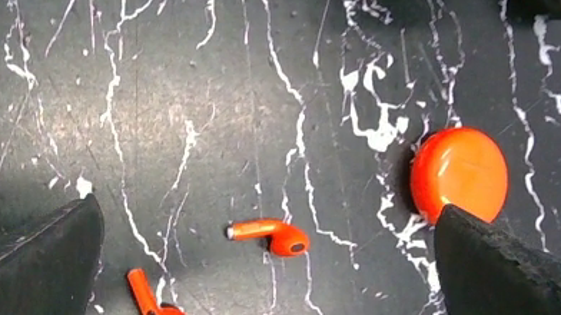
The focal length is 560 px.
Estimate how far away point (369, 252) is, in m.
0.26
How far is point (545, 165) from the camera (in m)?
0.30
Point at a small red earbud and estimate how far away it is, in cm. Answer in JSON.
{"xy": [289, 241], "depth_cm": 22.4}
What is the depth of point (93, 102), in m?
0.21
